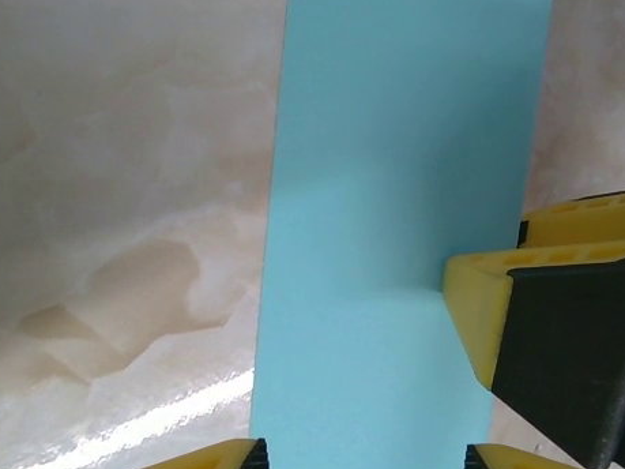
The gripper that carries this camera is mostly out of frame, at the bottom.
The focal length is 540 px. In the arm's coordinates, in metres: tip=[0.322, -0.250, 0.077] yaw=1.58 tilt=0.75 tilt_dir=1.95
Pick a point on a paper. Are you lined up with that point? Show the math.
Paper: at (415, 52)
Spot straight below the gripper: (208, 364)
Gap right in the image ≈ 0.071 m
Gap up in the image ≈ 0.085 m
Image right, in the arm's axes = (cos(yaw), sin(yaw)) = (cos(1.58), sin(1.58)) = (-0.009, 1.000)
Image up, in the arm's axes = (-sin(yaw), cos(yaw)) = (-1.000, -0.009)
Move = gap right * image right + gap up * image up = 0.071 * (-0.009, 1.000) + 0.085 * (-1.000, -0.009) = (-0.086, 0.070) m
Goal = tip + move = (0.322, -0.250) + (-0.086, 0.070) = (0.236, -0.180) m
Distance to move = sqrt((-0.086)^2 + 0.070^2) = 0.111 m
Lined up (within 0.02 m)? 0.111 >= 0.02, so no
